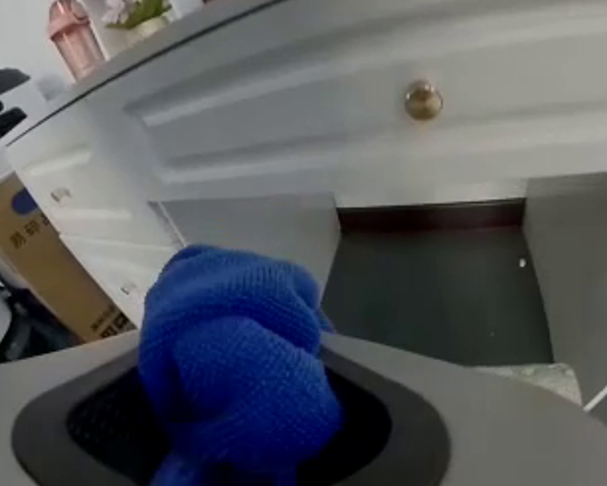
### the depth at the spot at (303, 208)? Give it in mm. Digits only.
770

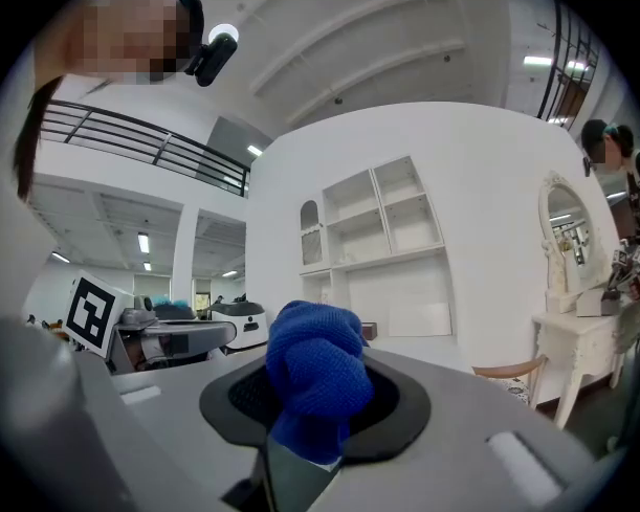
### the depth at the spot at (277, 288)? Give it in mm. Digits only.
1670

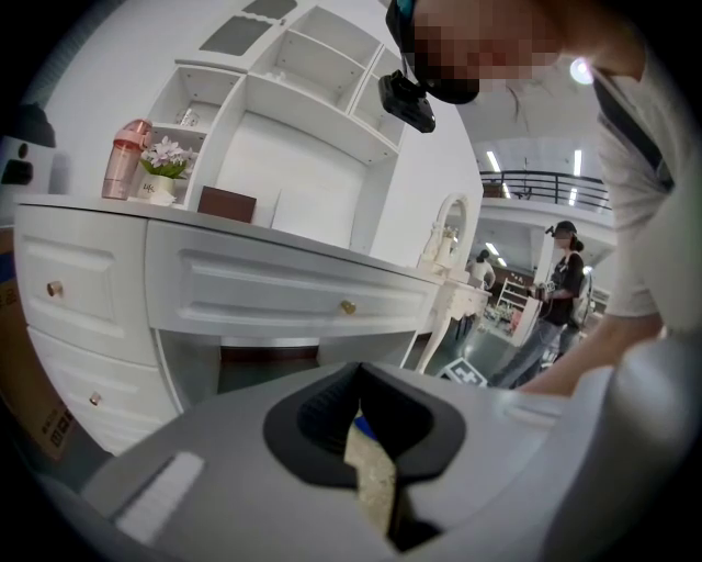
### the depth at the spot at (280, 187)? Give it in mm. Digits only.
653

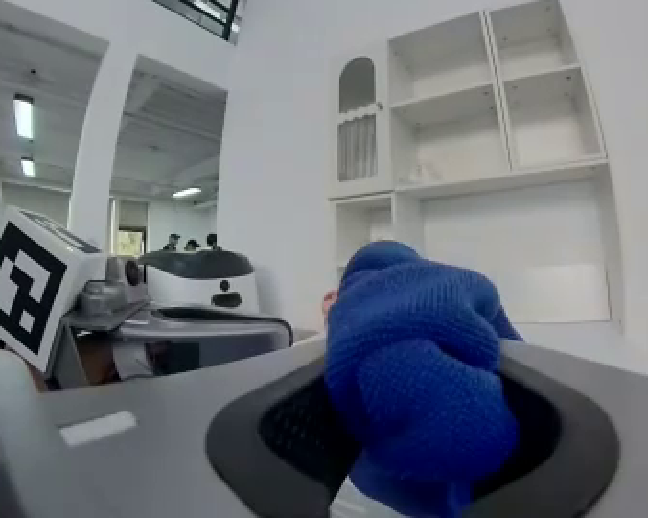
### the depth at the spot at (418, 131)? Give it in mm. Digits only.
1106

